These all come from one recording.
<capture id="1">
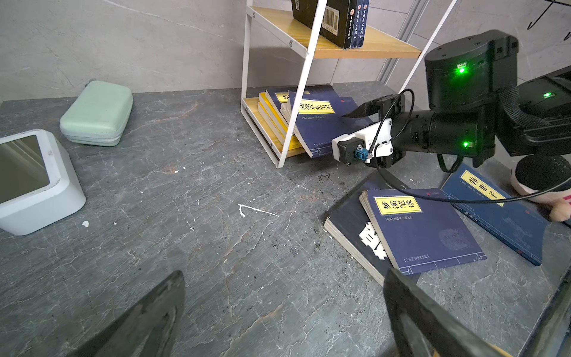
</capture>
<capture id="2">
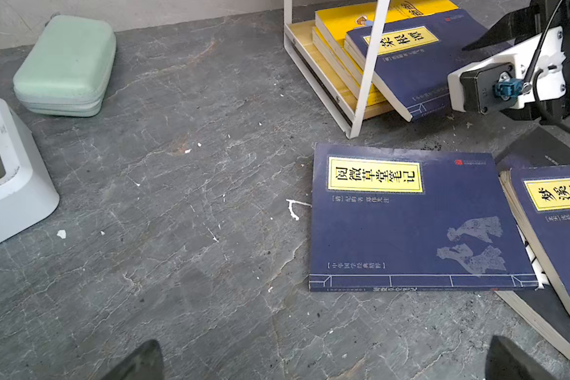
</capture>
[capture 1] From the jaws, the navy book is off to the right as seen in the photo.
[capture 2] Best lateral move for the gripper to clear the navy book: left.
